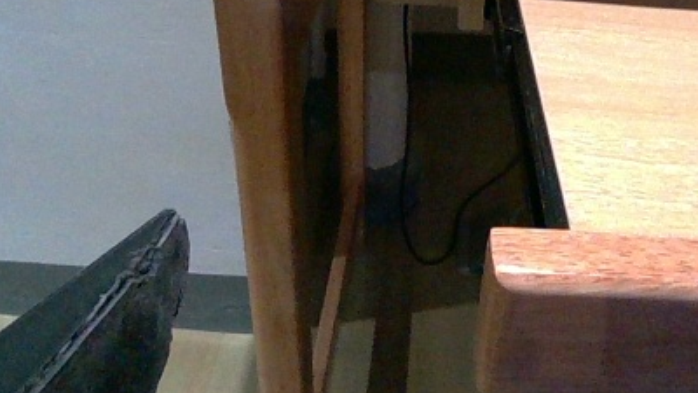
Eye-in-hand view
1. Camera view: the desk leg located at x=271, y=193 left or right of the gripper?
Left
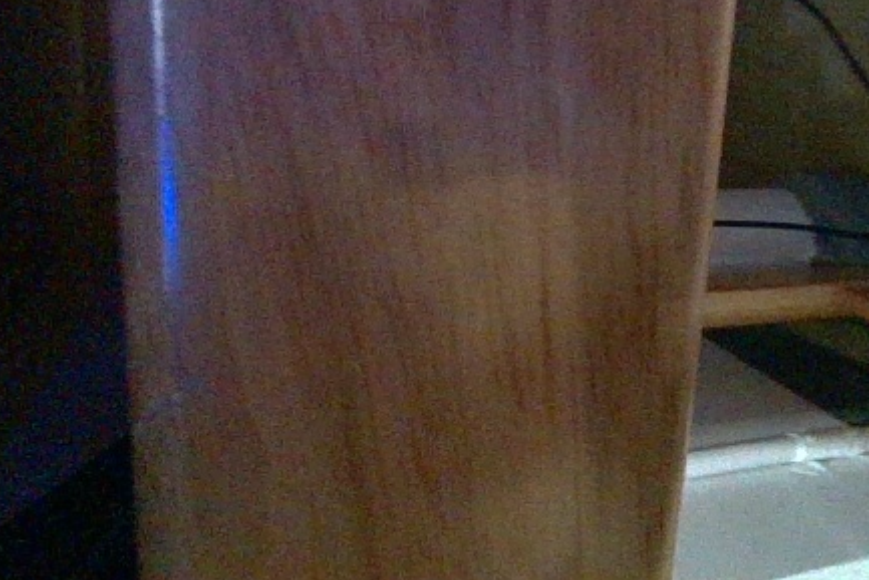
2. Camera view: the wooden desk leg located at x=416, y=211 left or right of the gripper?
Left
